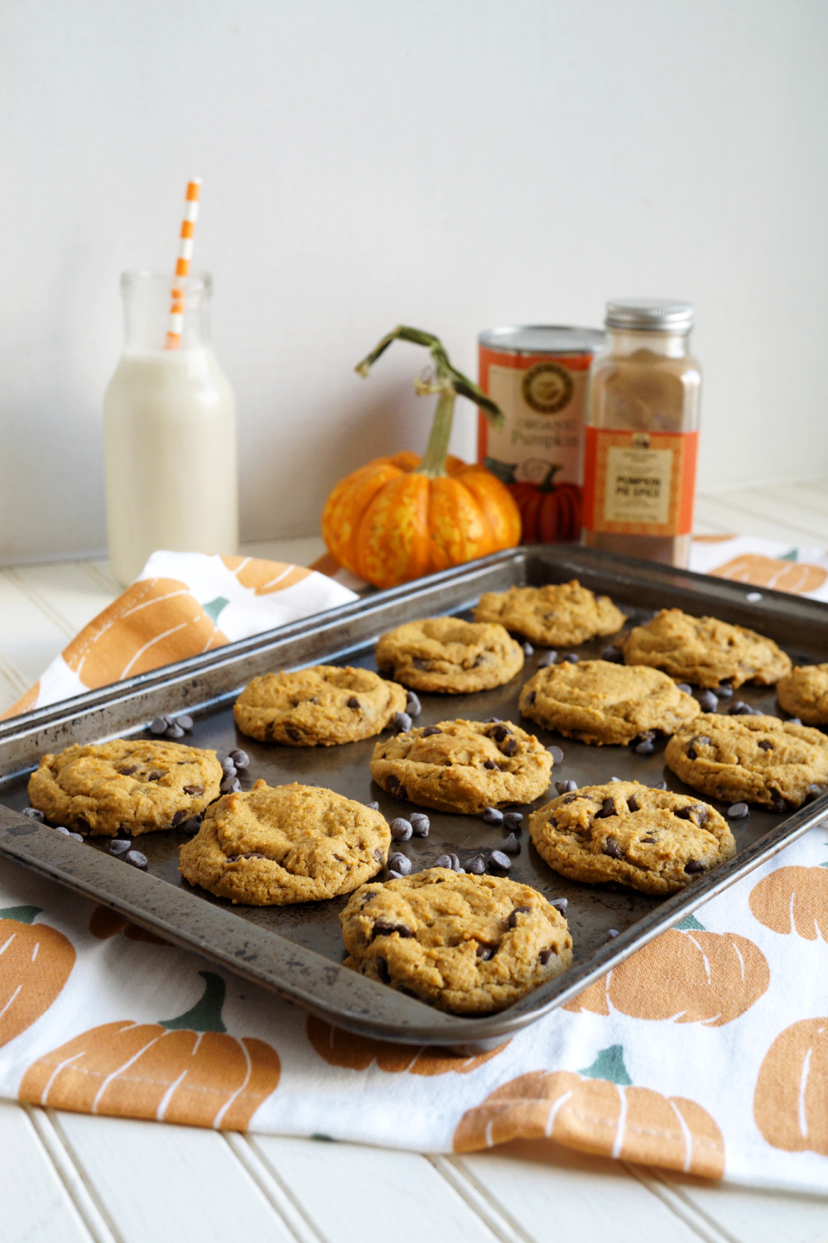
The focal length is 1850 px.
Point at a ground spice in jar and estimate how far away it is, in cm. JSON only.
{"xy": [643, 433], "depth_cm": 86.5}
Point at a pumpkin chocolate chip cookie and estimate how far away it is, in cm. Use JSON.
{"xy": [456, 940], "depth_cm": 58.6}
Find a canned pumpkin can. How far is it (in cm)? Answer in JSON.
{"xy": [537, 421], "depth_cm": 92.3}
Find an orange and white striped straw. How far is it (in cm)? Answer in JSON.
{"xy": [183, 262], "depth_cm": 84.2}
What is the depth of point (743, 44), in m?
1.033
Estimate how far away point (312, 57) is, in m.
0.910
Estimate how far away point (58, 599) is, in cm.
87.9
